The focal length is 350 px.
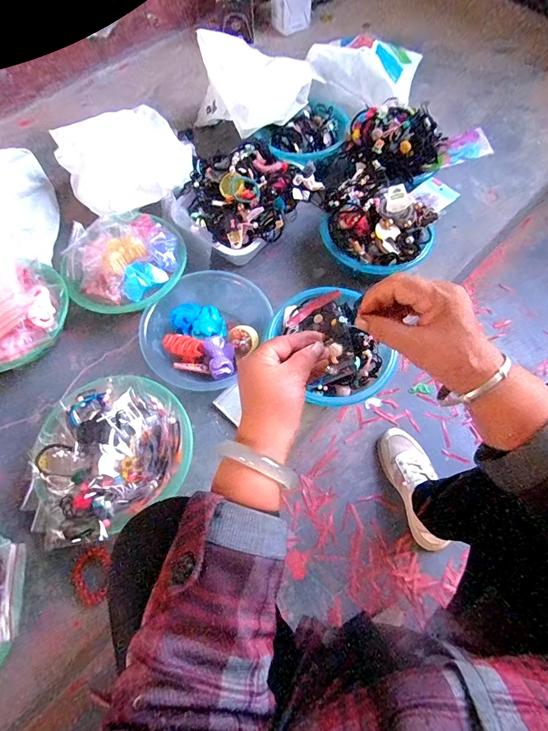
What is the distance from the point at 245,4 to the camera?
110.9 centimetres

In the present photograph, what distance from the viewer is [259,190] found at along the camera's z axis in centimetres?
70.4

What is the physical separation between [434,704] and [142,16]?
159.5 centimetres

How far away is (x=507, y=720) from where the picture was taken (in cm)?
19.0

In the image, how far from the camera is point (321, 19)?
1.184m

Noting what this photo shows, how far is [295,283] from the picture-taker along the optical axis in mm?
781

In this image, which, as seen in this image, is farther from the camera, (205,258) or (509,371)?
(205,258)

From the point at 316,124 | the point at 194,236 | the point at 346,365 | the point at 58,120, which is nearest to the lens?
the point at 346,365

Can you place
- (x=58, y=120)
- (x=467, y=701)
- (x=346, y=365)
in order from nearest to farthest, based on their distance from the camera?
(x=467, y=701)
(x=346, y=365)
(x=58, y=120)

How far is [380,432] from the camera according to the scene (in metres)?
0.821

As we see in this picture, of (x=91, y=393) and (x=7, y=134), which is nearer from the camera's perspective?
(x=91, y=393)

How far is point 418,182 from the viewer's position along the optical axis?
77.5cm

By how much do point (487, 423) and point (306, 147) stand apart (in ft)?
2.620

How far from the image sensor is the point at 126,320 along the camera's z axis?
2.292ft

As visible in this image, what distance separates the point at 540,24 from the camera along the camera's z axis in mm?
1110

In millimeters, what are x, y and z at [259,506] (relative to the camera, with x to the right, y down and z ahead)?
(-11, 109, 275)

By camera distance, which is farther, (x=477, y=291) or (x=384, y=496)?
(x=477, y=291)

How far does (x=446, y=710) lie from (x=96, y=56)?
1.554m

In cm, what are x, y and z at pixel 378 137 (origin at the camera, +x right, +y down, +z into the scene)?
(22.1, -48.0, 74.6)

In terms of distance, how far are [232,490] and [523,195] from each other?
1.055 m

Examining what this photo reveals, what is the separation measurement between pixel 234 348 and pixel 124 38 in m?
1.116

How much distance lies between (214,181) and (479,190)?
65.9cm

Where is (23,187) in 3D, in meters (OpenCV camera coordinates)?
(-0.573, -0.408, 0.811)
